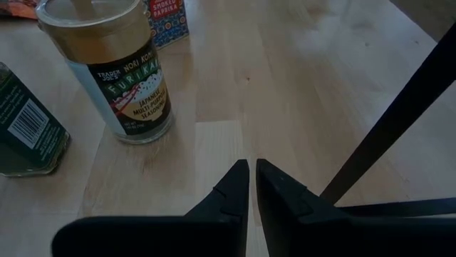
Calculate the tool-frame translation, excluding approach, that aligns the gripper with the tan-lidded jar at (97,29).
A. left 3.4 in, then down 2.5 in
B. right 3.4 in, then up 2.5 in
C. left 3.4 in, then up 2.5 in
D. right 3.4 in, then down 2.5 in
C
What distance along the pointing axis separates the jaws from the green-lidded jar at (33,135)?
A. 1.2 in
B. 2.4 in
B
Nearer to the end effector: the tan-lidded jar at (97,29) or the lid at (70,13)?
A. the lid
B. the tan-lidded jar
B
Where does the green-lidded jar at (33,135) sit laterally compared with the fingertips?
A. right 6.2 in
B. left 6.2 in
B
